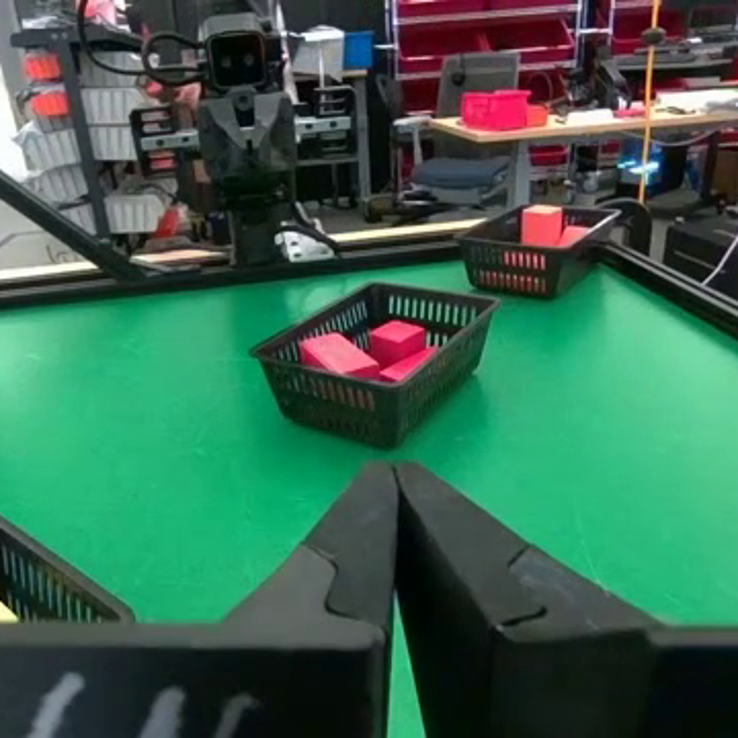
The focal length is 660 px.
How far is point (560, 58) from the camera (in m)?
4.35
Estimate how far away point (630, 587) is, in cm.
29.0
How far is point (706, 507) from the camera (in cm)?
33.4
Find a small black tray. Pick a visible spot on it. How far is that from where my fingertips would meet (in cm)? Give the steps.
Where the fingertips would meet: pixel (390, 484), depth ≈ 10.9 cm
Small black tray: pixel (370, 411), depth ≈ 39.1 cm
Forward = object depth - fingertip depth = 39.1 - 10.9 = 28.2 cm
Right of the fingertips ≈ 1.6 cm
Down from the fingertips ≈ 0.5 cm
Distance = sqrt(forward^2 + right^2 + down^2) = sqrt(28.2^2 + 1.6^2 + 0.5^2) = 28.2 cm
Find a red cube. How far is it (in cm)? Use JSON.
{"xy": [542, 216], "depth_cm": 63.2}
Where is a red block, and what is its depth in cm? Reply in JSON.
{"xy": [333, 355], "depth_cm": 42.2}
